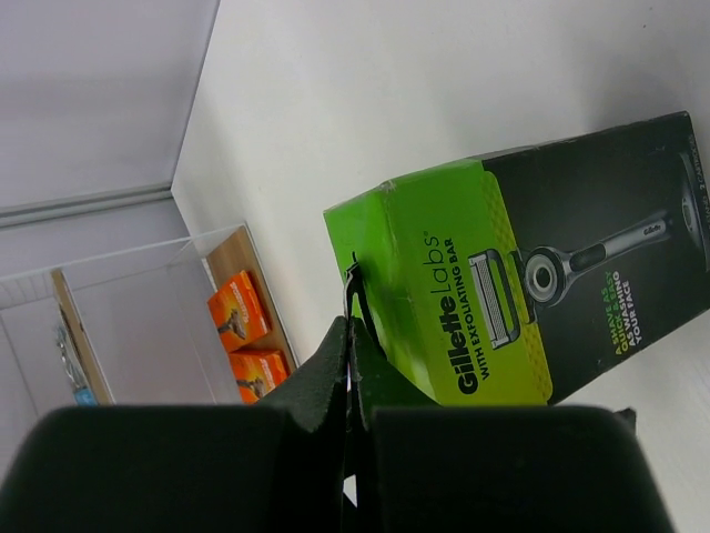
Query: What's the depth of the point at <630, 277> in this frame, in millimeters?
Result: 177 millimeters
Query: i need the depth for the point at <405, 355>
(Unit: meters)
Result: 0.137 meters
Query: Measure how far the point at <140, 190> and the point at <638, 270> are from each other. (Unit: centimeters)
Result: 89.5 centimeters
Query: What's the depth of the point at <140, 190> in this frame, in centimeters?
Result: 87.0 centimeters
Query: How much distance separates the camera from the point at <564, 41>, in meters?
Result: 0.253 meters
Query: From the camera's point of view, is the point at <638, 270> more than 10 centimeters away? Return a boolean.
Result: True
